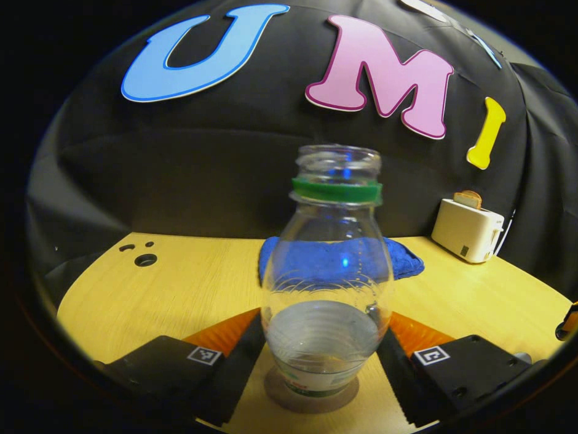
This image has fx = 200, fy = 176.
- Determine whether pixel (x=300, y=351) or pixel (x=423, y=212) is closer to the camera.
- pixel (x=300, y=351)
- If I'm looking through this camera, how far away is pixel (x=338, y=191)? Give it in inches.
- 3.0 in
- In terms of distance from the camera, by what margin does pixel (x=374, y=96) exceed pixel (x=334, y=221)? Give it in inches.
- 8.4 in
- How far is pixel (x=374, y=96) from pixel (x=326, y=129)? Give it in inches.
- 5.1 in
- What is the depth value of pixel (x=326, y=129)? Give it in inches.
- 13.8 in
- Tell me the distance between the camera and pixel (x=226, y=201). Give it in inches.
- 15.8 in
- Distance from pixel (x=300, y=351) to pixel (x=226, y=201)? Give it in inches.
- 14.5 in
